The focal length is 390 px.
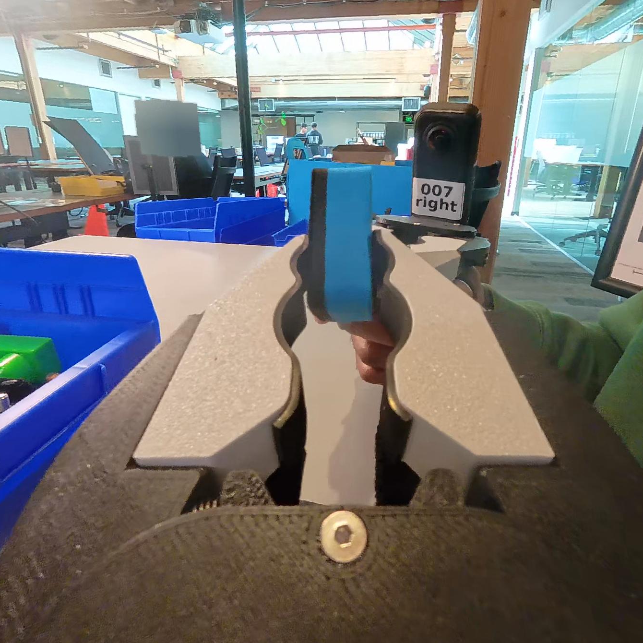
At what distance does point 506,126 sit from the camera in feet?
4.788

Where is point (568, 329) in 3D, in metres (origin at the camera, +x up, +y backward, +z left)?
(-0.005, -0.337, -0.223)

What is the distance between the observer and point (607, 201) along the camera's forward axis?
375.9cm

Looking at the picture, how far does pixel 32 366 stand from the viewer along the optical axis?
1.030 ft

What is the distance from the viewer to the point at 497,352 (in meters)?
0.082

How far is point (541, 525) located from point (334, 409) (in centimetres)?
24.1

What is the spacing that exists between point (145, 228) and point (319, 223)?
2.684ft

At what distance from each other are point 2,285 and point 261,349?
1.131 ft

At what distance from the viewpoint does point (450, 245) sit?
0.680ft

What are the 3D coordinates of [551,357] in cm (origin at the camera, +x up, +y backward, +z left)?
(-2.8, -32.7, -19.9)

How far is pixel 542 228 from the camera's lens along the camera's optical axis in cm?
461.3

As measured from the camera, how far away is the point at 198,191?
7.531 feet

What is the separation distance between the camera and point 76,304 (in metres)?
0.321

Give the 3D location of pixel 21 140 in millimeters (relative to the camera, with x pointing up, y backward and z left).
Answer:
(2095, -4388, 3403)

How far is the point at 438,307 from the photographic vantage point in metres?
0.094
